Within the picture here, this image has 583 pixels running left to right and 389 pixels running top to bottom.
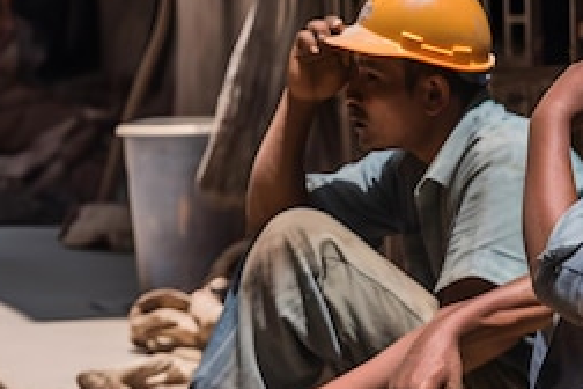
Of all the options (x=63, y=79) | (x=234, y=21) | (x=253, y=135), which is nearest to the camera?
(x=253, y=135)

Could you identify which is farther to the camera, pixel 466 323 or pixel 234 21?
pixel 234 21

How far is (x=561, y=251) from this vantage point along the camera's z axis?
7.73m

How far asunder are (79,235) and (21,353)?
521cm

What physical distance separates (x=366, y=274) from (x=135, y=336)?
214 inches

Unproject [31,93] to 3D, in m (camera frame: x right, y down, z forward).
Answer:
(-1.42, -0.55, 26.81)

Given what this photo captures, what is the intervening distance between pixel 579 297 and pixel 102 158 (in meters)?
17.3

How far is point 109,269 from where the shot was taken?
65.2ft

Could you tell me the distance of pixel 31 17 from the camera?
27.7 m

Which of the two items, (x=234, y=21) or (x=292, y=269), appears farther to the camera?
(x=234, y=21)

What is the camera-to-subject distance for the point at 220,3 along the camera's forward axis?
19.8 m

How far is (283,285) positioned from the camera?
10045 mm

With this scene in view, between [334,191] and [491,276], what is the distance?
1.64 metres

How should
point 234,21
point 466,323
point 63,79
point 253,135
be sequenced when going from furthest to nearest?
1. point 63,79
2. point 234,21
3. point 253,135
4. point 466,323

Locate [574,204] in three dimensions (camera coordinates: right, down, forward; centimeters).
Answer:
(46, 2, 793)

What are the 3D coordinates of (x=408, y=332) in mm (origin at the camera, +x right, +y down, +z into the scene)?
(238, 280, 9965)

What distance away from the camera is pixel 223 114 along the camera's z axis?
16.4m

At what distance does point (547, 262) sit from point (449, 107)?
7.43 ft

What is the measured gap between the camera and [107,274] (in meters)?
19.6

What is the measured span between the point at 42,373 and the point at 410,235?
4505 millimetres

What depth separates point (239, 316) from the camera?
1028 cm

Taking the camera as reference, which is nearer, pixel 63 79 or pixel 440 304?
pixel 440 304

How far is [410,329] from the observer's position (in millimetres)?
9972
